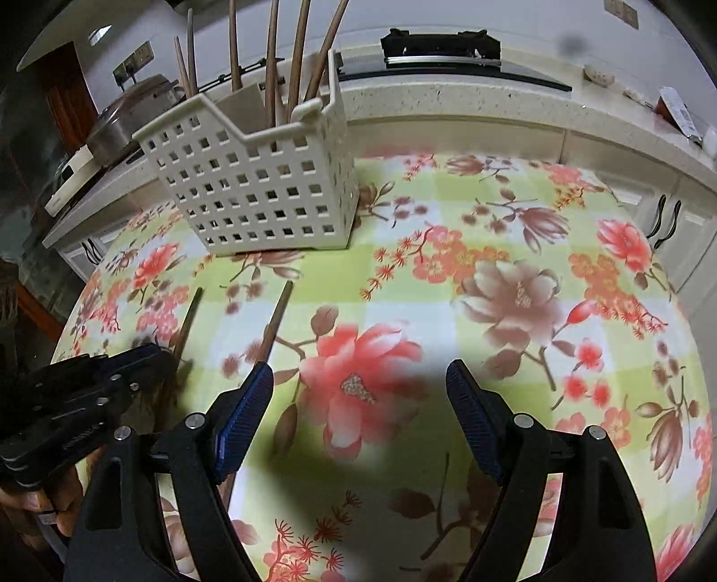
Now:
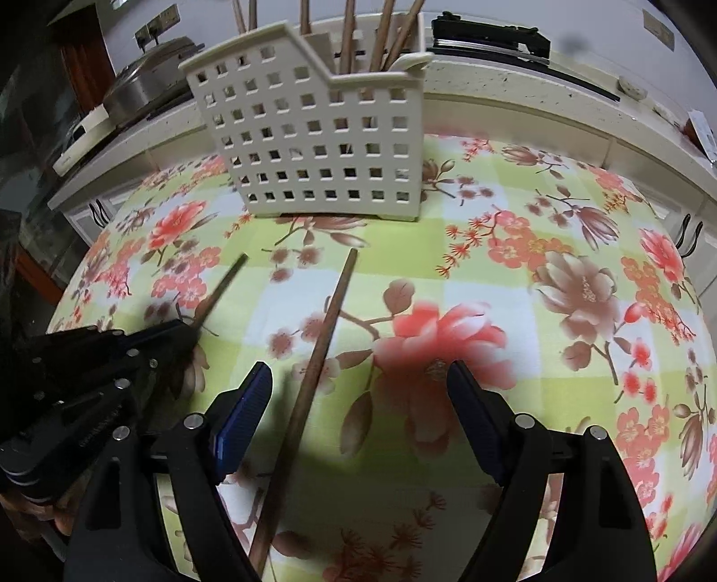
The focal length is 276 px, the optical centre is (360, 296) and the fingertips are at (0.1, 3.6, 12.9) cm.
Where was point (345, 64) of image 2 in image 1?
[269, 114]
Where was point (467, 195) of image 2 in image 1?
[400, 216]
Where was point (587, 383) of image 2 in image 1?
[514, 391]
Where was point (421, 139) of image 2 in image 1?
[332, 176]
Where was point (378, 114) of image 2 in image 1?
[289, 162]
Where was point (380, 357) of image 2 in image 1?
[305, 374]
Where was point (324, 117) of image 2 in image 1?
[247, 170]
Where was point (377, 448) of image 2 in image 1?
[301, 452]
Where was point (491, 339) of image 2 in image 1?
[406, 354]
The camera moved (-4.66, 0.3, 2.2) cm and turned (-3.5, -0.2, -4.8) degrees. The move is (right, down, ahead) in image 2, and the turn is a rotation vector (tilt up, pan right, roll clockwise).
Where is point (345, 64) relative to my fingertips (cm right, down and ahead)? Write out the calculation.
Same point in image 1: (269, 114)
Lens distortion: too large to triangulate
Depth ≈ 14.2 cm
Right of the camera ≈ -1.0 cm
Down from the camera ≈ -16.2 cm
From the fingertips = (right, down, depth) - fingertips = (-1.0, -16.2, 14.2) - (0.1, 3.6, 12.9) = (-1.1, -19.8, 1.3) cm
Is that point where the fingertips would close? no
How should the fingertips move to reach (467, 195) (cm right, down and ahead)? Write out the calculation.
Same point in image 1: (400, 216)
Lens distortion: too large to triangulate
Depth ≈ 20.8 cm
Right of the camera ≈ 9.0 cm
Down from the camera ≈ -8.4 cm
From the fingertips = (right, down, depth) - fingertips = (9.0, -8.4, 20.8) - (0.1, 3.6, 12.9) = (8.9, -12.0, 7.9) cm
Is that point where the fingertips would close? no
